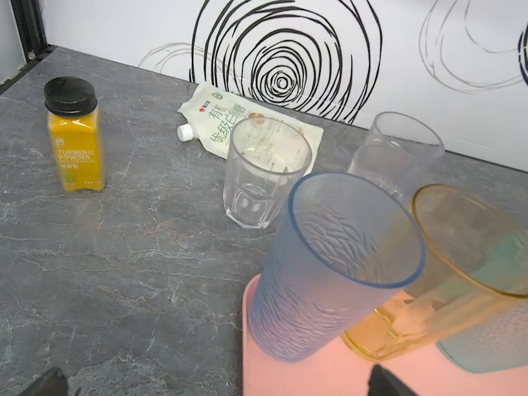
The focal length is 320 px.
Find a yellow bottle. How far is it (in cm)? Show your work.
Position in the image: (71, 101)
Edges: (68, 76), (81, 188)
Span in pixels = √((81 − 68)² + (188 − 76)²) = 113 px
True span ≈ 10.5 cm
Distance = focal length × true span ÷ span in pixels = 320 × 10.5 ÷ 113 = 29.7 cm
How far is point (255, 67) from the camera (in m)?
0.556
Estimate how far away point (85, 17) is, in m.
0.547
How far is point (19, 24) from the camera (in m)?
0.527
